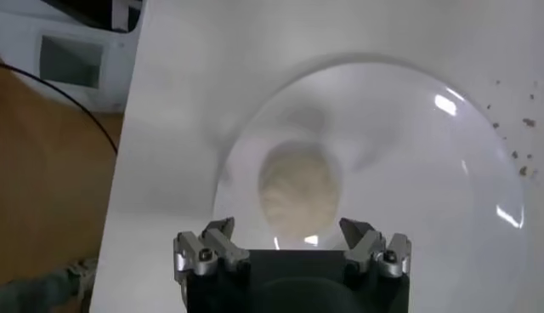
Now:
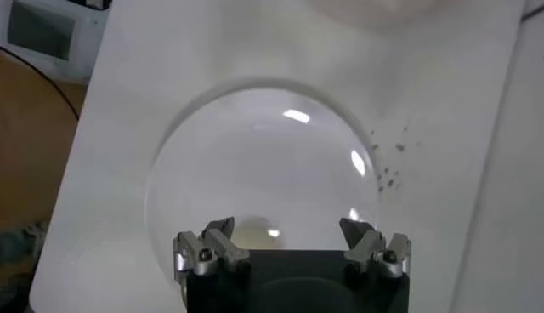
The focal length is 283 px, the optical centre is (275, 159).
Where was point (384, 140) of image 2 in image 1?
[506, 116]
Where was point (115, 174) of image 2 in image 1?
[170, 198]
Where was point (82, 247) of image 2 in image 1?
[138, 297]
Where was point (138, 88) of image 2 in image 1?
[189, 86]
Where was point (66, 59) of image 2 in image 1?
[96, 87]
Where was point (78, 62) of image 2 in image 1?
[108, 88]
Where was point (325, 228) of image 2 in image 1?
[447, 240]
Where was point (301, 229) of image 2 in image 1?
[414, 245]
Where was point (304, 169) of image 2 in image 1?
[409, 165]
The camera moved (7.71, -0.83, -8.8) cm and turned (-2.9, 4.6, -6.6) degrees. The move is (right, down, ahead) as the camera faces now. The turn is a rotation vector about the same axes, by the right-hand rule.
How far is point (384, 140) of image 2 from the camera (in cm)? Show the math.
Same point in image 1: (506, 116)
Lens distortion: small
Without the rotation = (506, 116) rotated by (2.9, -4.6, 6.6) degrees = (476, 129)
Disparity in x = 476 − 384 = 92 px
Pixels from centre = 476 − 275 = 201 px
Depth = (focal length × move right − pixels from centre × move ahead) / disparity = (283 × 7.71 − 201 × (-8.8)) / 92 = (2181.93 − (-1768.8)) / 92 = 3950.73 / 92 = 42.9 cm
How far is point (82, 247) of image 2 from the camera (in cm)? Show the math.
Same point in image 1: (138, 297)
Lens distortion: small
Without the rotation = (138, 297) rotated by (2.9, -4.6, 6.6) degrees = (97, 267)
Disparity in y = 267 − 247 = 20 px
Pixels from centre = 267 − 159 = 108 px
Depth = (focal length × move down − pixels from centre × move ahead) / disparity = (283 × (-0.83) − 108 × (-8.8)) / 20 = (-234.89 − (-950.4)) / 20 = 715.51 / 20 = 35.8 cm
